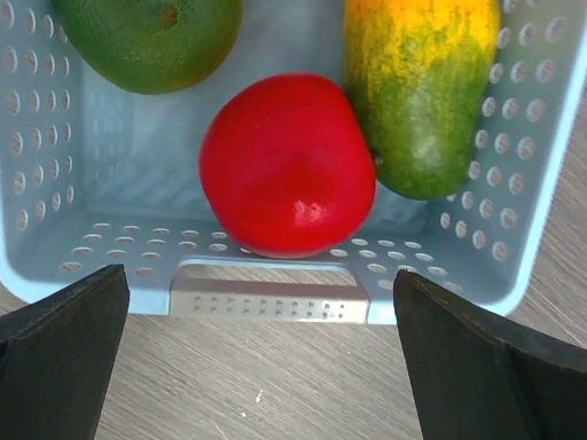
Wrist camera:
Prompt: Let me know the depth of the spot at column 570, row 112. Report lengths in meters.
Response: 0.169 m

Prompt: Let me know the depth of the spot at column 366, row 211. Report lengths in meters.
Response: 0.191 m

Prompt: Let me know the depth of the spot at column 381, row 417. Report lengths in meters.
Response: 0.300 m

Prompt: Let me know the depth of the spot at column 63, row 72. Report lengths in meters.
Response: 0.196 m

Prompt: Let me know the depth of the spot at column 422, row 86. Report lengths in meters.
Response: 0.184 m

